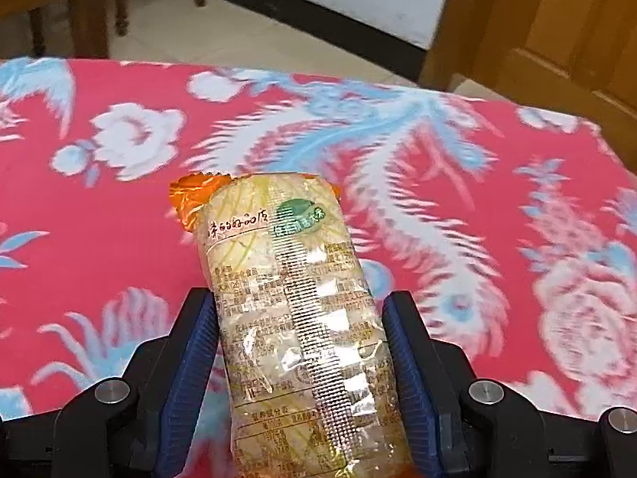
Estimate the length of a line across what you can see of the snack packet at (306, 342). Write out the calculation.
Physical size ≈ 3.9 cm
Edges: (223, 360), (383, 327)
Apparent size = √((383 − 223)² + (360 − 327)²) = 163 px
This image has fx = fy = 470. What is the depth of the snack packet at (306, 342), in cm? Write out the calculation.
Distance = focal length × physical size / apparent size = 470 × 3.9 / 163 = 11.2 cm
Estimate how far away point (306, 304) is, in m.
0.110
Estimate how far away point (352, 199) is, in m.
0.267
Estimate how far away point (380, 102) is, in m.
0.351
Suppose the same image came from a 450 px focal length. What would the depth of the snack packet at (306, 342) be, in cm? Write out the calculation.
Distance = focal length × physical size / apparent size = 450 × 3.9 / 163 = 10.8 cm
